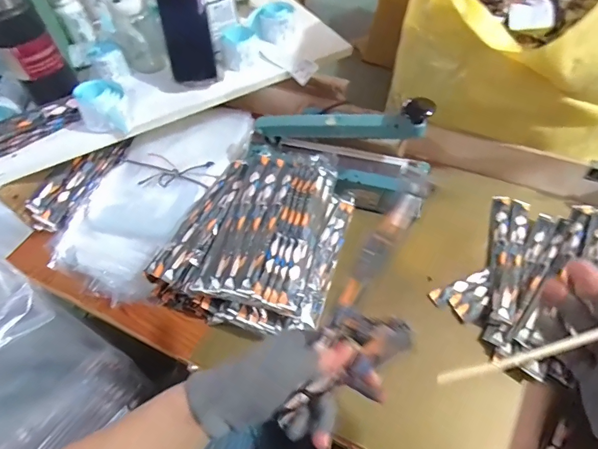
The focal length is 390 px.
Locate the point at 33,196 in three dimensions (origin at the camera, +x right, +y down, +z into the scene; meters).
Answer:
(-0.442, -0.047, 0.654)

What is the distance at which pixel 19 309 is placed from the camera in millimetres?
555

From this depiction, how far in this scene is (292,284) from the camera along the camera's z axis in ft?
1.660

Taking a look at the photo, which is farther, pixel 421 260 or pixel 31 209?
pixel 421 260

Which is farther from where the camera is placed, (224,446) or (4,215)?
(4,215)

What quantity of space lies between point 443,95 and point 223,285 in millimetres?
449

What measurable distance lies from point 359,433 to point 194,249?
325mm

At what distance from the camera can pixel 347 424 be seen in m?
0.477

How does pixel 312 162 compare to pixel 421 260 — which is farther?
pixel 421 260

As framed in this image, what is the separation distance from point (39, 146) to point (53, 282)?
0.725 feet

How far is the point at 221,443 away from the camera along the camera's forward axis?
1.603ft

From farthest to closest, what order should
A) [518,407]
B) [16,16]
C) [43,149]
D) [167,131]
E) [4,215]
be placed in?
[4,215], [167,131], [43,149], [16,16], [518,407]

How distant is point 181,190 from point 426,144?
453mm

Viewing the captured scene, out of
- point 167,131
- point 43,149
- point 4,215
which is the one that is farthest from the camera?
point 4,215

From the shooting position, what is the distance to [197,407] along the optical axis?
295 millimetres

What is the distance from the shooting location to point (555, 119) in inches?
23.28

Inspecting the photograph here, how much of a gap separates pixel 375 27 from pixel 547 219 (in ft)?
4.143

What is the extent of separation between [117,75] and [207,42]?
0.592ft

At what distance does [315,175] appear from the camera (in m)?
0.606

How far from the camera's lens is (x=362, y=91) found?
1921mm

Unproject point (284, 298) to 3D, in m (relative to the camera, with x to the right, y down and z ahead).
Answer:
(-0.018, 0.093, 0.497)

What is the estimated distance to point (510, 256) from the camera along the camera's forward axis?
1.896 ft

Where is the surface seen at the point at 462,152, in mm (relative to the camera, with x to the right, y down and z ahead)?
(300, -132, 720)
